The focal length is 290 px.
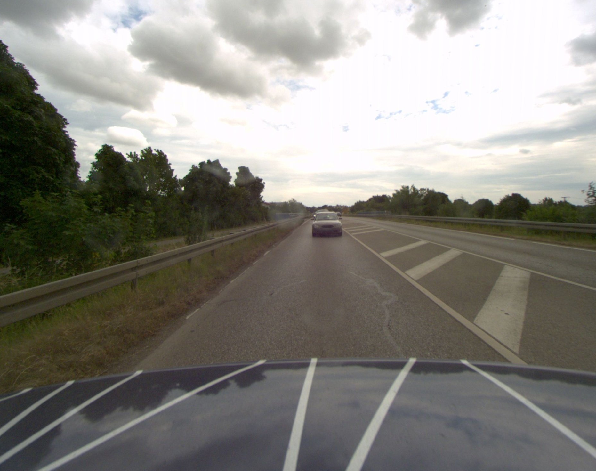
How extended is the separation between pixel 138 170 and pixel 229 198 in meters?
10.7

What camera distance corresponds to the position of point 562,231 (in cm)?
1066

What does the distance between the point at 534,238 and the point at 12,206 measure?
720 inches

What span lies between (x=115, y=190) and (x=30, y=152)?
46.1ft

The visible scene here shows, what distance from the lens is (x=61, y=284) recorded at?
555cm

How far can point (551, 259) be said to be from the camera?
819cm

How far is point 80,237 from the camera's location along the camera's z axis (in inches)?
250

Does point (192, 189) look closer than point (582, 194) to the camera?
No

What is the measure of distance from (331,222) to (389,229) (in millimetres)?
7355

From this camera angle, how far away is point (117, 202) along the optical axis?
80.6 feet

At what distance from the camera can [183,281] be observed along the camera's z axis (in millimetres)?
6457

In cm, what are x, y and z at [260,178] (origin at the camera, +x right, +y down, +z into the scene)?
(-483, -753, 3808)

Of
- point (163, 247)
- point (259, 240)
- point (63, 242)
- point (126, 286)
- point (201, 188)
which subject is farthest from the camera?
point (201, 188)

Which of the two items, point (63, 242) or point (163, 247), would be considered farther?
point (163, 247)

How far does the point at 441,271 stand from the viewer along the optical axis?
284 inches

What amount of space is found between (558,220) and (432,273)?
1116cm

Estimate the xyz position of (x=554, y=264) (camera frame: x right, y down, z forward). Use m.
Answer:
(6.86, 0.78, 7.47)

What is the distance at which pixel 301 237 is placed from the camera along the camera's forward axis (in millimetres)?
17875

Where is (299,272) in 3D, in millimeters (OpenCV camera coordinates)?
(51, 967, 7899)

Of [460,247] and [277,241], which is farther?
[277,241]

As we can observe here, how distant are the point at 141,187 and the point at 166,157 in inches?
222

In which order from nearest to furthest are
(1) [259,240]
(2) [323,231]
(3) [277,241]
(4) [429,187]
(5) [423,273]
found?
1. (5) [423,273]
2. (1) [259,240]
3. (3) [277,241]
4. (2) [323,231]
5. (4) [429,187]

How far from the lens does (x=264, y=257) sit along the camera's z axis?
10.5m
